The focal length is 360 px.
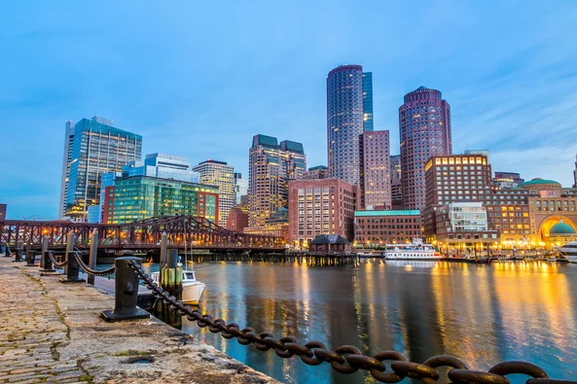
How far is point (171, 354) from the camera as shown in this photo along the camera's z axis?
6.15 meters

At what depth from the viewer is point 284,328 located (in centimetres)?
2543

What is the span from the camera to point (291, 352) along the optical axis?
4505mm

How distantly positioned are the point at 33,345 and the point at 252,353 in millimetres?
14781

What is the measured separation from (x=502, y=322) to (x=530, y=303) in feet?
41.0

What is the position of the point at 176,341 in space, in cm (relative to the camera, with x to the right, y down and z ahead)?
(-220, 295, 704)

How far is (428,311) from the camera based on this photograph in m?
32.7

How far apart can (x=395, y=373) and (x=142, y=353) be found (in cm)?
464

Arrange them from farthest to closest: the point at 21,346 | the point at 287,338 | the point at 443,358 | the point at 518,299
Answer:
the point at 518,299
the point at 21,346
the point at 287,338
the point at 443,358

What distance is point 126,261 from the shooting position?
8.88 meters

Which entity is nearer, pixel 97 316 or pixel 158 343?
pixel 158 343

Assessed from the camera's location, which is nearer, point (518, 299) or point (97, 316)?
point (97, 316)

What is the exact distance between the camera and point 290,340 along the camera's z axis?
184 inches

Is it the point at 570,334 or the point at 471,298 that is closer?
the point at 570,334

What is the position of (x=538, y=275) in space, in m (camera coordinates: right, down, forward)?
(49.52, 16.62, 71.27)

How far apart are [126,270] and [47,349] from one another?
260 cm

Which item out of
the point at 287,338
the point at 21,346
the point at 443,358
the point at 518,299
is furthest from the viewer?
the point at 518,299

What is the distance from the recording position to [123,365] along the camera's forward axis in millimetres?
5484

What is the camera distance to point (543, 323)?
2820 cm

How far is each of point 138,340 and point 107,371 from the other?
6.07ft

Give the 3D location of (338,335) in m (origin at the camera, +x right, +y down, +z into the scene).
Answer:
(3.27, 9.51, 23.68)

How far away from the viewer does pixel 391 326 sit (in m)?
26.6

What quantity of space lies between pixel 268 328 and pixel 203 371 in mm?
21371
